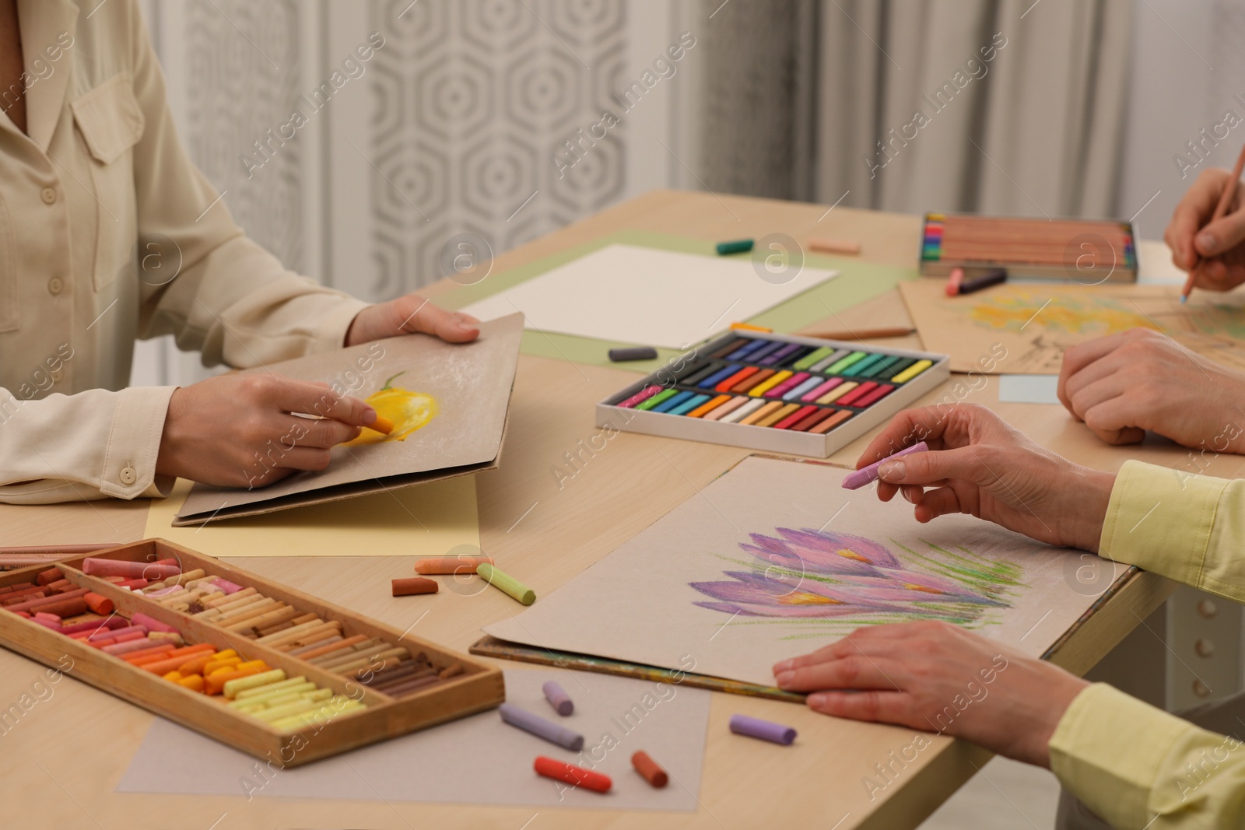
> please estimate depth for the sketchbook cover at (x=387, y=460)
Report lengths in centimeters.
135.2 centimeters
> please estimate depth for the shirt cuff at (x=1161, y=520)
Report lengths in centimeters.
130.2 centimeters
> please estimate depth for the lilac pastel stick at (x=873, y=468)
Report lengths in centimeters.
133.9 centimeters
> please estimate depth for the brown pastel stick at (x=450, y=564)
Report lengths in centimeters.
128.3 centimeters
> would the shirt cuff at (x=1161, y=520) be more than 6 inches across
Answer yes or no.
no
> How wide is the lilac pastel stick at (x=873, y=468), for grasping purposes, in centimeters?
1.2 centimeters
